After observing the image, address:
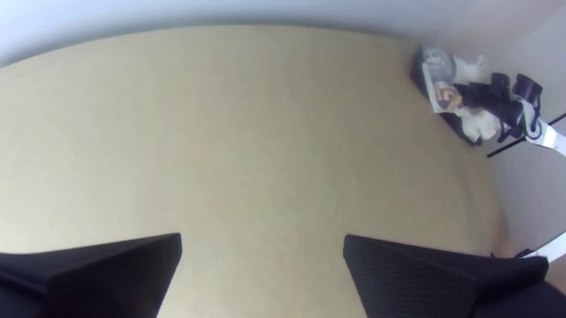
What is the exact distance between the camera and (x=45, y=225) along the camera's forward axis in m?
0.227

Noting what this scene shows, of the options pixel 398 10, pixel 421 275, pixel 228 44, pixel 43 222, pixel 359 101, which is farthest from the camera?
pixel 398 10

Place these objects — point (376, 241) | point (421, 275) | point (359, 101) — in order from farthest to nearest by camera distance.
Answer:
1. point (359, 101)
2. point (376, 241)
3. point (421, 275)

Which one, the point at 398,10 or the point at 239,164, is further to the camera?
the point at 398,10

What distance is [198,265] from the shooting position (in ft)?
0.945

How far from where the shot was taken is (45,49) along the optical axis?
0.377m

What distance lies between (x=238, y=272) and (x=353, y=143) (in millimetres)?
278

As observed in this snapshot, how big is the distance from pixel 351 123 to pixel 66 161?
44.4 centimetres

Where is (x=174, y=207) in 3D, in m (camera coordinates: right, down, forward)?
(-0.128, 0.057, 0.302)

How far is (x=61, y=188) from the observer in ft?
0.827

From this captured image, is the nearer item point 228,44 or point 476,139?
point 228,44

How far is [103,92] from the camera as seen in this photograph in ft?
1.041

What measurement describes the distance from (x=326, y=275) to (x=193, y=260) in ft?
0.576

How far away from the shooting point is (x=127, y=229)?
0.887ft

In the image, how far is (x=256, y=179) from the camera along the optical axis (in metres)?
0.357

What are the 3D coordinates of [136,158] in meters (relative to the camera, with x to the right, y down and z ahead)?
(-0.180, -0.003, 0.306)

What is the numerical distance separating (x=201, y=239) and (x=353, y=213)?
0.224 metres

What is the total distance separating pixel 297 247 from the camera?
34.3 centimetres

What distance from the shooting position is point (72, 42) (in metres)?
0.410

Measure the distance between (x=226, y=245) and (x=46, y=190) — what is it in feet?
0.789

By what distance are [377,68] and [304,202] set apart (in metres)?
0.383

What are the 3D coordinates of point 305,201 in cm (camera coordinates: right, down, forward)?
(3.1, 5.8, 37.3)

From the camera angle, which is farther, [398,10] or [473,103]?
[398,10]
